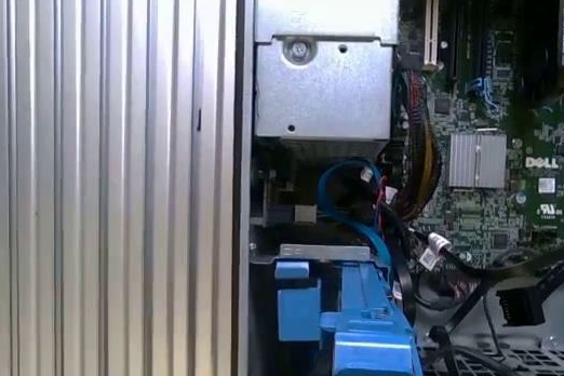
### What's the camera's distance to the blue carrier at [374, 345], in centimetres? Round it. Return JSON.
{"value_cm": 11}

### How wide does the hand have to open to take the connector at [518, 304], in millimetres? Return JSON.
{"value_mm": 14}

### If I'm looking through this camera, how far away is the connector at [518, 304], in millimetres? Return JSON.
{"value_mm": 156}

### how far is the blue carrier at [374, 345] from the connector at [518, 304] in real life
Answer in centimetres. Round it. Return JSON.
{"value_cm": 7}

